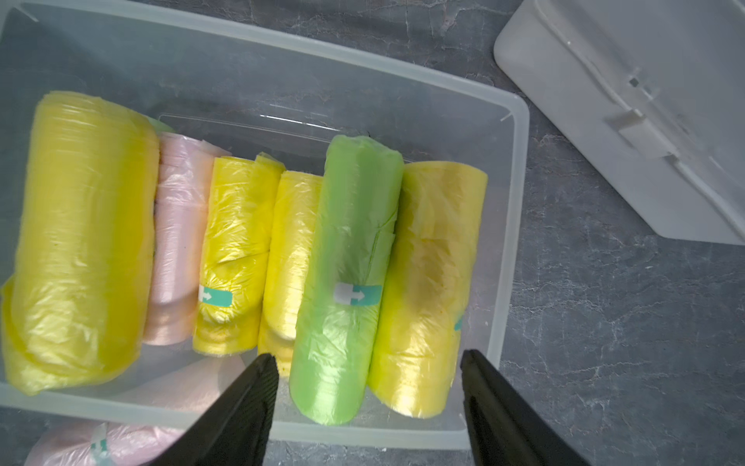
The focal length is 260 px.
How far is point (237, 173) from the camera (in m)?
0.18
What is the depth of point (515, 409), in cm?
6.7
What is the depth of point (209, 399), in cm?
17.9
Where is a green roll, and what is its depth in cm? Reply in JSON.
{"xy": [347, 274], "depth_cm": 13.8}
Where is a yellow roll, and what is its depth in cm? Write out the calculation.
Location: (431, 282)
Endpoints: (385, 281), (469, 296)
Size in pixels = √((469 - 385)² + (296 - 281)²) = 85 px
True size ≈ 5.0 cm
Depth = focal length × true size / size in pixels = 260 × 5.0 / 85 = 15.3 cm
